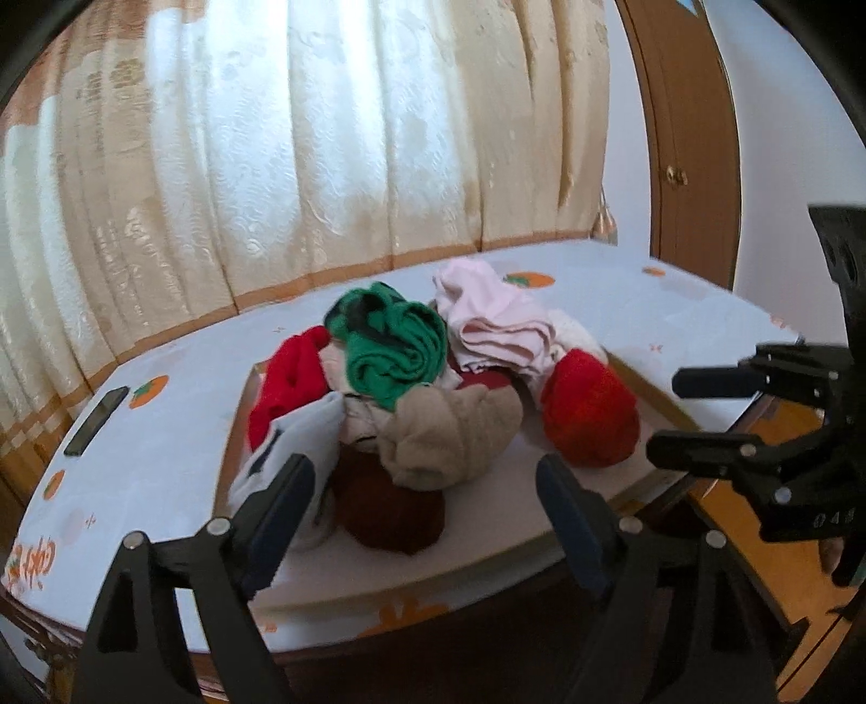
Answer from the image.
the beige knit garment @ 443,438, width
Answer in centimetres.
4.8
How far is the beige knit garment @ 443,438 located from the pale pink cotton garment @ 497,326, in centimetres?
8.8
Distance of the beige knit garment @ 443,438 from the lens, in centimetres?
15.6
